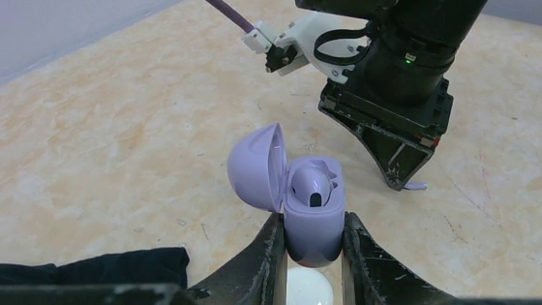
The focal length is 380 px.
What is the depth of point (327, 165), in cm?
13.5
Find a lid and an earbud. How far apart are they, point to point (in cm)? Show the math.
Lid: at (256, 161), depth: about 11.7 cm
Earbud: at (311, 183), depth: about 11.8 cm
Gap in the image plane: about 1.8 cm
Depth gap = 11.8 - 11.7 = 0.1 cm
Straight-line distance = sqrt(gap in the image plane^2 + depth gap^2) = sqrt(1.8^2 + 0.1^2) = 1.8 cm
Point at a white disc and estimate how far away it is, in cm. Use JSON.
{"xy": [308, 289], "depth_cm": 27.6}
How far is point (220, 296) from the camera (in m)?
0.074
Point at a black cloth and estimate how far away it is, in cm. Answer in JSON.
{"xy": [165, 264], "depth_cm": 28.3}
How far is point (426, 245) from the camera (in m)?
0.323
